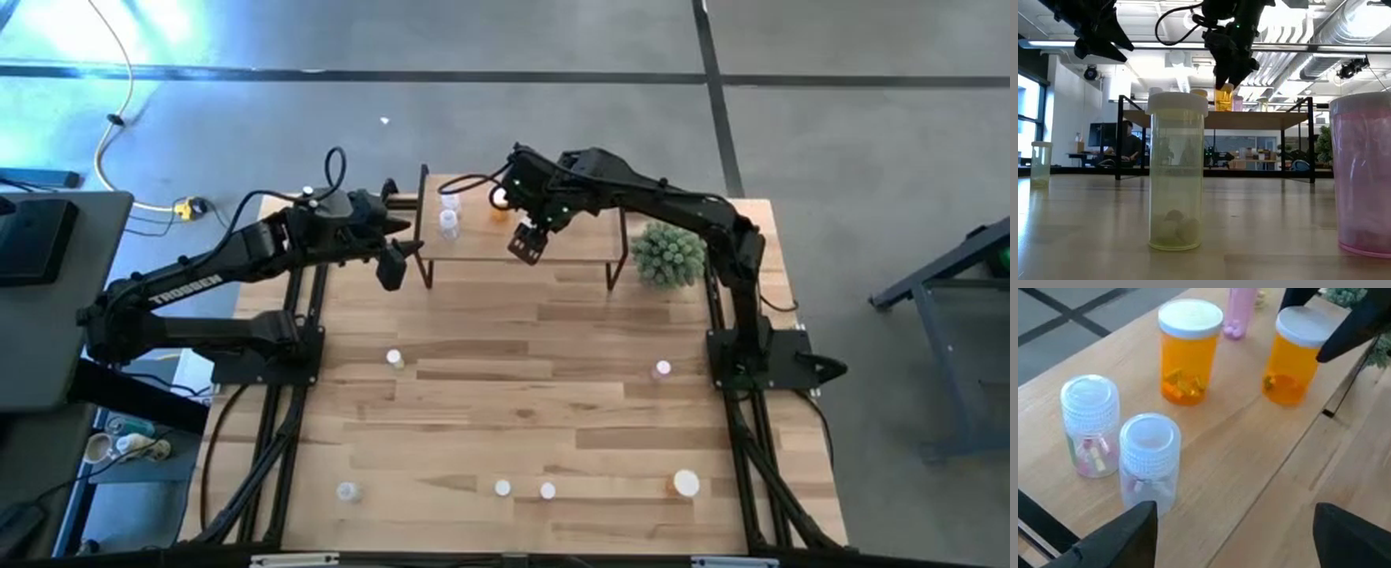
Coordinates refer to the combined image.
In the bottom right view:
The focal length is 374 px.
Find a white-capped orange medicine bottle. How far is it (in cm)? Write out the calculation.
Location: (1293, 355)
Opposite edges: (1270, 400), (1313, 309)
Apparent span = √((1313 − 1270)² + (400 − 309)²) = 101 px
Real span ≈ 7.8 cm
Depth = focal length × real span ÷ apparent span = 374 × 7.8 ÷ 101 = 28.9 cm
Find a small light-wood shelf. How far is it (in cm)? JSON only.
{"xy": [1218, 464], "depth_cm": 26.9}
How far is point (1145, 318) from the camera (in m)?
0.362
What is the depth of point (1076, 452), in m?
0.235
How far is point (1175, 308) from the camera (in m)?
0.261
